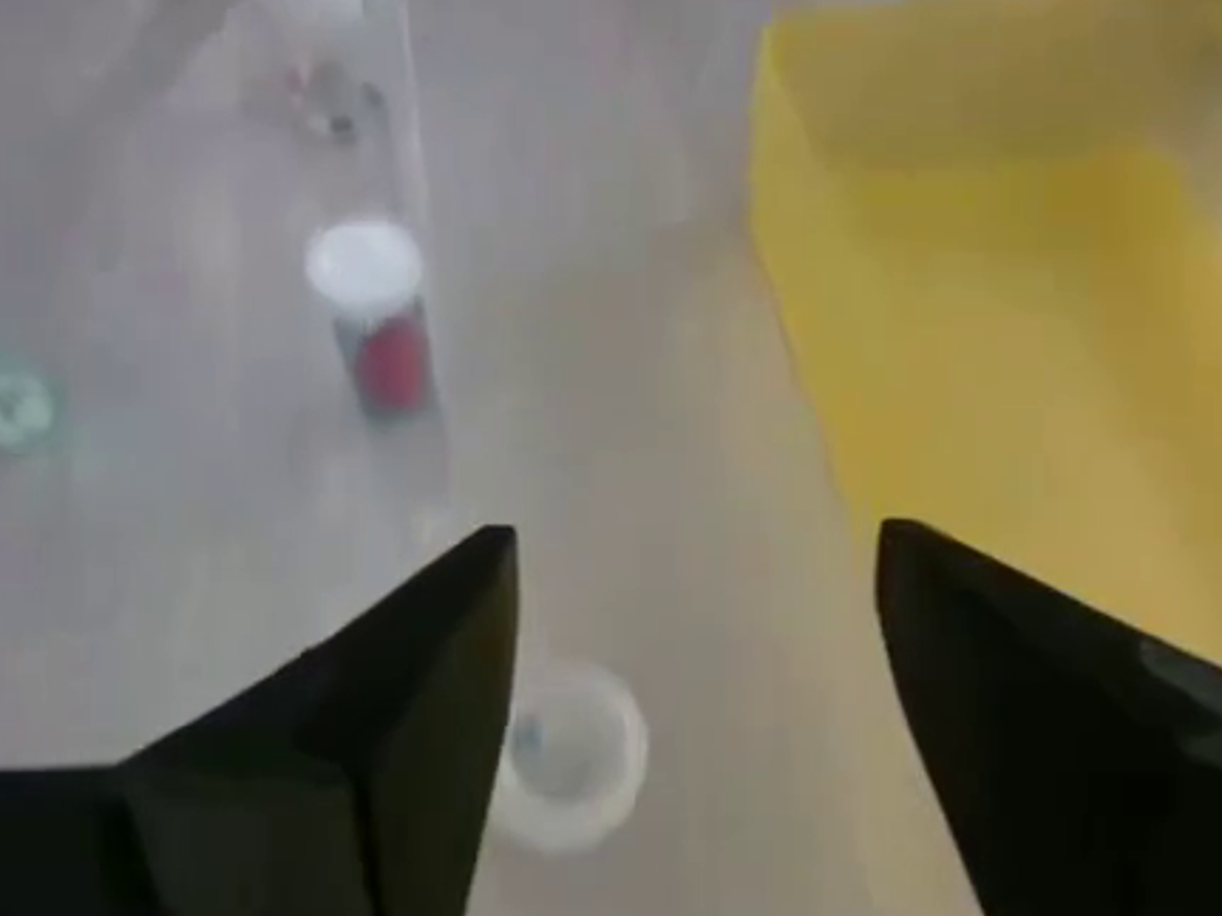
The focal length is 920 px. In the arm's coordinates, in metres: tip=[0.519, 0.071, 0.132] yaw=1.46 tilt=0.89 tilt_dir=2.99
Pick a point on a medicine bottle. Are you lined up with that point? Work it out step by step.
Medicine bottle: pixel (574, 755)
Going straight down, the gripper lands at: (651, 774)
Offset right in the picture: about -0.020 m
Offset up in the picture: about 0.004 m
Picture right, in the arm's axes = (cos(yaw), sin(yaw)) = (cos(1.46), sin(1.46)) = (0.111, 0.994)
Picture up, in the arm's axes = (-sin(yaw), cos(yaw)) = (-0.994, 0.111)
Move = offset right * picture right + offset up * picture up = -0.020 * (0.111, 0.994) + 0.004 * (-0.994, 0.111) = (-0.006, -0.019) m
Target = tip + move = (0.519, 0.071) + (-0.006, -0.019) = (0.513, 0.052) m
Distance to move = sqrt((-0.006)^2 + (-0.019)^2) = 0.01992 m
Lined up (within 0.02 m)? 0.01992 < 0.02, so yes
